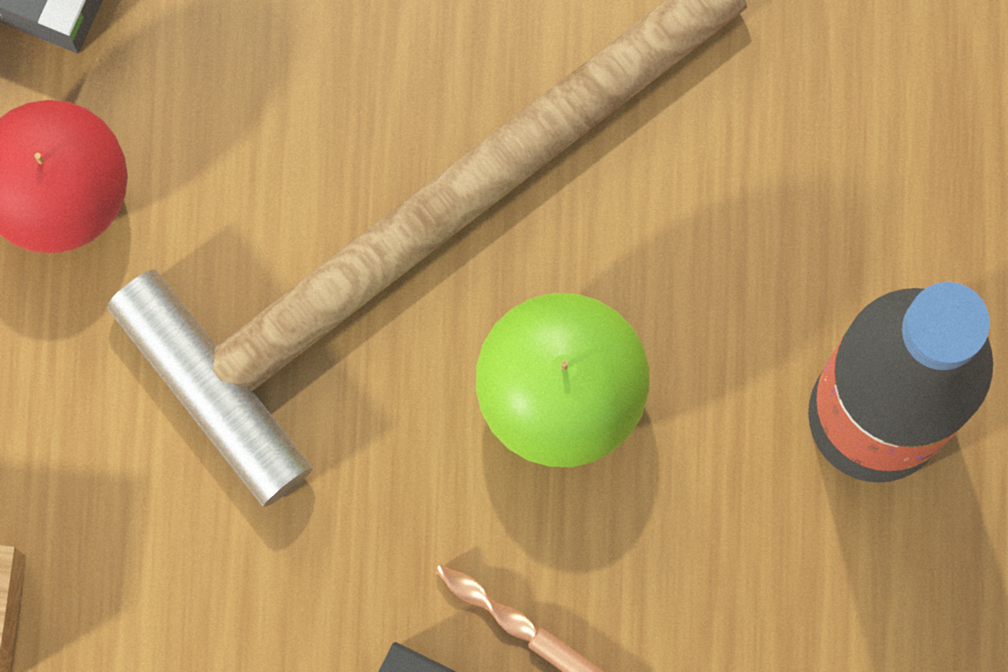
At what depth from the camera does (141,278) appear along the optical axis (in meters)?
1.447

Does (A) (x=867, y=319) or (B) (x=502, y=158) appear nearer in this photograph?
(A) (x=867, y=319)

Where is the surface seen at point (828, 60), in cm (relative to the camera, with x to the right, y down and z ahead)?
(14.3, -12.1, 149.0)

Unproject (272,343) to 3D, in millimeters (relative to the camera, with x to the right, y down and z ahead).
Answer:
(-99, 3, 1442)

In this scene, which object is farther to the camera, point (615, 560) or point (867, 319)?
point (615, 560)

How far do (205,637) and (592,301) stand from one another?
0.220 metres

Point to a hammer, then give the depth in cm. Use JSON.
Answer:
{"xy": [387, 251], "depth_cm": 144.9}

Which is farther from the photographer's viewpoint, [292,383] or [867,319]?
[292,383]

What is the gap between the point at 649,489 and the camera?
4.783 feet

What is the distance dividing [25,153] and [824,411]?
351 mm

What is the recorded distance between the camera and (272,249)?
1.475 meters

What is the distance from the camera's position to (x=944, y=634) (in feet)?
4.750

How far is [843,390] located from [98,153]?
334 millimetres

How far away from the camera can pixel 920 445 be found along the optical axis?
1.345 meters

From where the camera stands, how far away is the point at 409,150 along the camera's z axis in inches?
58.37

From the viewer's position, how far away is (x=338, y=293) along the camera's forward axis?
56.94 inches

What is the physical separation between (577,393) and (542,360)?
0.020 meters

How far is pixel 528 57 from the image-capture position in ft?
4.888
